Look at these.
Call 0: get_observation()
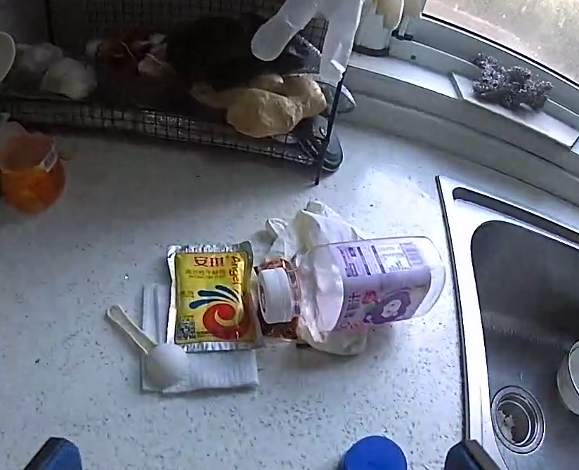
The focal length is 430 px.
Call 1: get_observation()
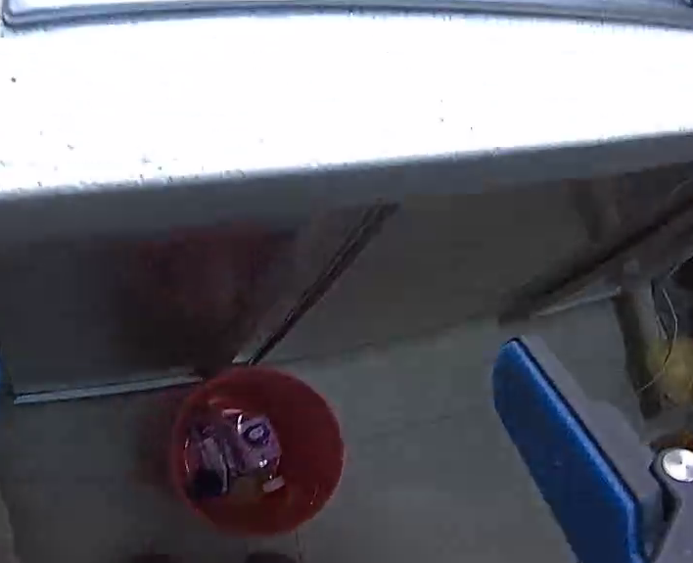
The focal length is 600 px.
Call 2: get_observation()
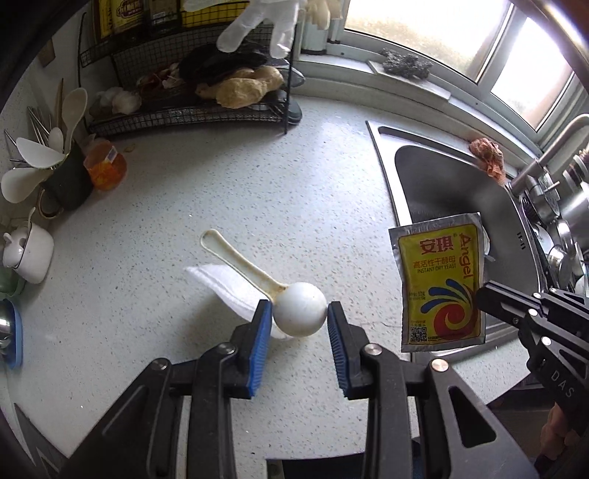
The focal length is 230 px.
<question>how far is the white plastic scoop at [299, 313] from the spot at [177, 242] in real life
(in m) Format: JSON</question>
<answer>{"value_m": 0.17}</answer>
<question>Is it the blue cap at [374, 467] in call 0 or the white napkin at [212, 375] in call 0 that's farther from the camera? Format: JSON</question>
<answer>{"value": "white napkin"}</answer>
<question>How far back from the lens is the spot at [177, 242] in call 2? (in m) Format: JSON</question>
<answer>{"value_m": 0.22}</answer>
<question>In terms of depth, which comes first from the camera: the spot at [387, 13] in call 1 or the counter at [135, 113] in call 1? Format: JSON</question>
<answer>{"value": "counter at [135, 113] in call 1"}</answer>
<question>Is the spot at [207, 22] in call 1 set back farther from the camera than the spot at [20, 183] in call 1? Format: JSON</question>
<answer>{"value": true}</answer>
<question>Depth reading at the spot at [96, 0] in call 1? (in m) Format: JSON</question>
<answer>{"value_m": 0.22}</answer>
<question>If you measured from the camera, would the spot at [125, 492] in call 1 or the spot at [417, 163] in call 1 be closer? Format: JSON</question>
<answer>{"value": "spot at [417, 163] in call 1"}</answer>
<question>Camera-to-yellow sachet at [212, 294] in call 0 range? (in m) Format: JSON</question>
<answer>{"value_m": 0.32}</answer>
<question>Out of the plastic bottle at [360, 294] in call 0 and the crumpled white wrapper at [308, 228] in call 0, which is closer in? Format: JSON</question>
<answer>{"value": "plastic bottle"}</answer>
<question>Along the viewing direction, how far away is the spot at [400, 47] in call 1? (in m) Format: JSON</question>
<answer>{"value_m": 0.26}</answer>
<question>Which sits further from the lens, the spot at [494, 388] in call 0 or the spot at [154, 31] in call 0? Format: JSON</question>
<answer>{"value": "spot at [494, 388] in call 0"}</answer>
